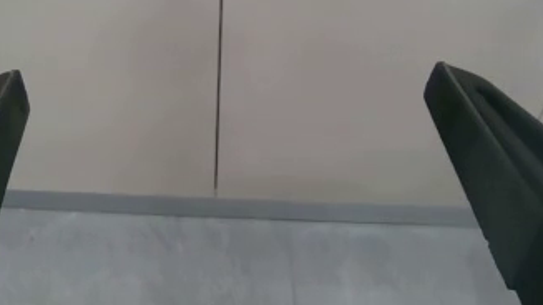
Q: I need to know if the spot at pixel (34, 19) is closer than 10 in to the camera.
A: No
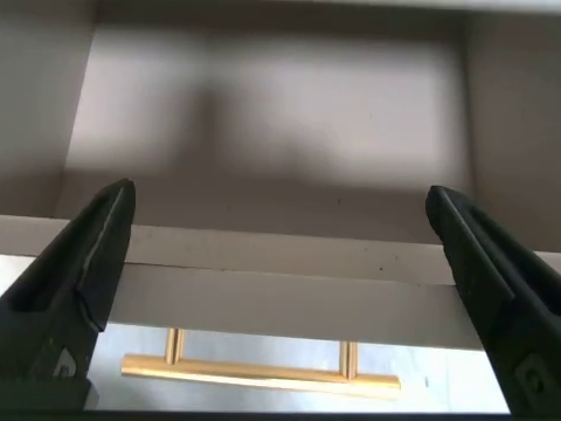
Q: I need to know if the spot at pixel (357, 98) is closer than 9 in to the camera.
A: No
